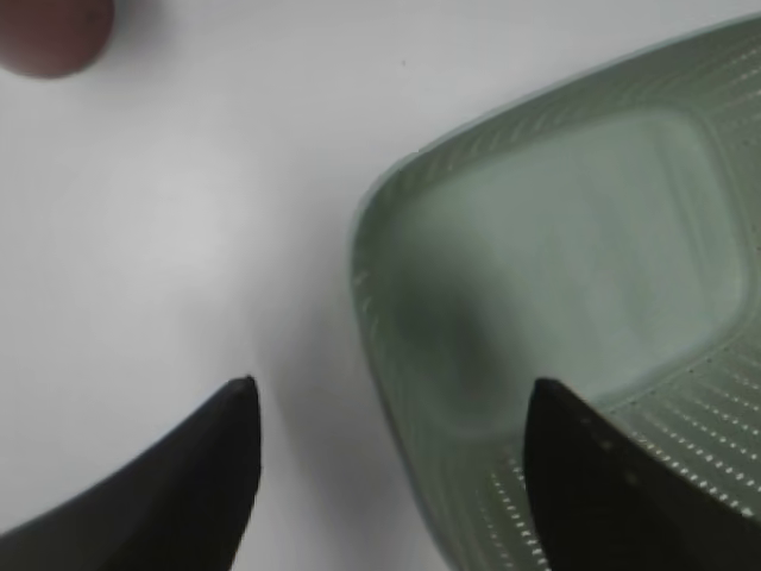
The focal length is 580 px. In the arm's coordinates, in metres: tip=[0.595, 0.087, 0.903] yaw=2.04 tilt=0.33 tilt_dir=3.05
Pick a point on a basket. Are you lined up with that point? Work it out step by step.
Basket: pixel (572, 240)
Going straight down, the gripper lands at: (331, 312)
Offset right in the picture ≈ 0.109 m
Offset up in the picture ≈ 0.031 m
Picture right, in the arm's axes = (cos(yaw), sin(yaw)) = (cos(2.04), sin(2.04)) = (-0.452, 0.892)
Picture up, in the arm's axes = (-sin(yaw), cos(yaw)) = (-0.892, -0.452)
Move = offset right × picture right + offset up × picture up = 0.109 × (-0.452, 0.892) + 0.031 × (-0.892, -0.452) = (-0.077, 0.083) m
Goal = tip + move = (0.595, 0.087) + (-0.077, 0.083) = (0.518, 0.170) m
Length of the move = √((-0.077)² + 0.083²) = 0.113 m
Lined up (within 0.02 m)? 0.113 ≥ 0.02, so no
